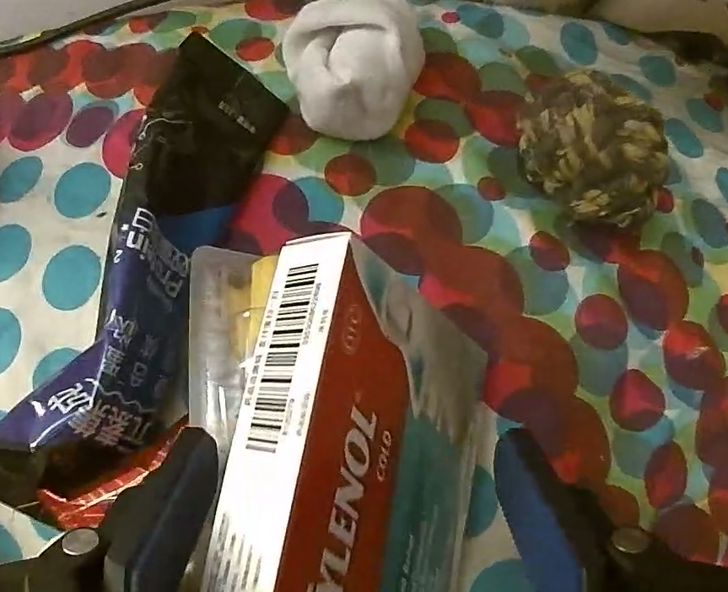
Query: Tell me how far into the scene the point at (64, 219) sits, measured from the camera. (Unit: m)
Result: Approximately 0.168 m
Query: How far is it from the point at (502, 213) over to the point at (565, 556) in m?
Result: Approximately 0.127 m
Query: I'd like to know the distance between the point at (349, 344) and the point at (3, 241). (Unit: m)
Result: Approximately 0.153 m
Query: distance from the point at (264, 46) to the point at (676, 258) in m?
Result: Approximately 0.193 m
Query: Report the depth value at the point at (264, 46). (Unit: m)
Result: Approximately 0.205 m
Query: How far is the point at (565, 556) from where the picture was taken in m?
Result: Approximately 0.070 m
